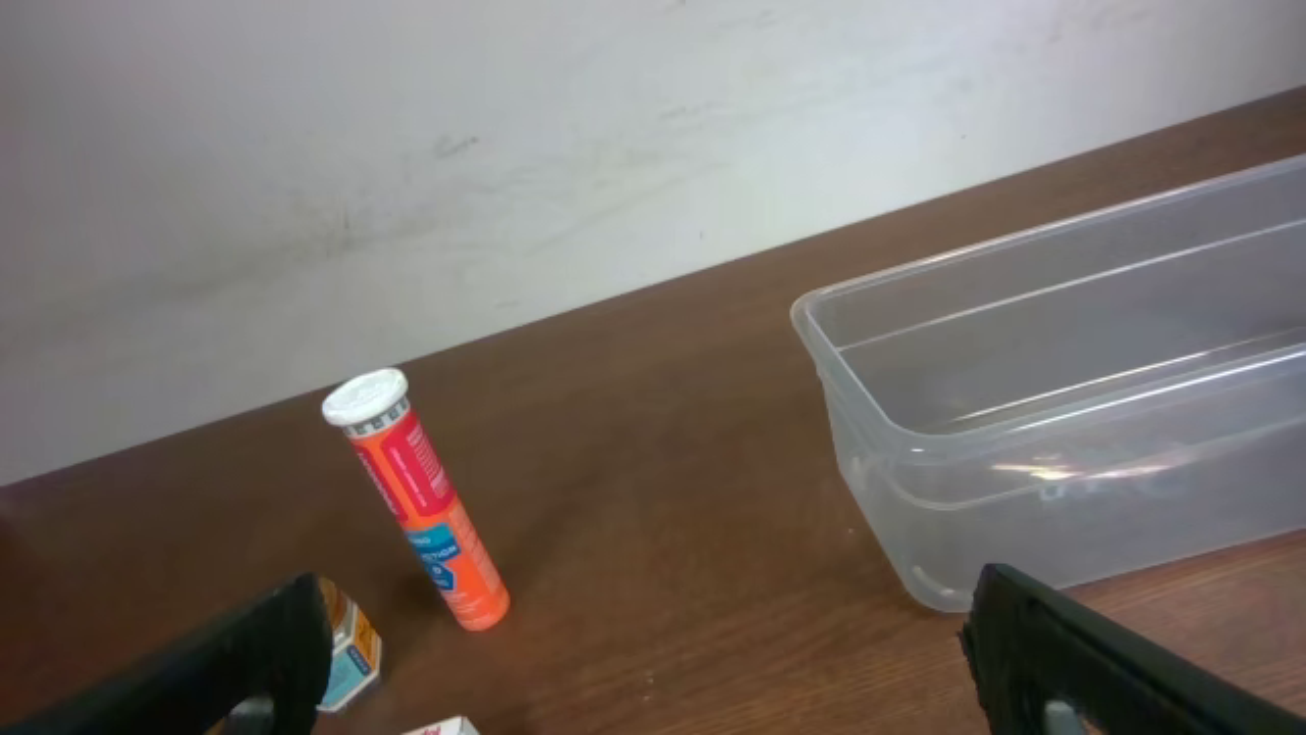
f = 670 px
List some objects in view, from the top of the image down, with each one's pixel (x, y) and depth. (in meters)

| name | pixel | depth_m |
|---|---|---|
| clear plastic container | [939, 395] | 0.346 |
| orange tube | [374, 411] | 0.255 |

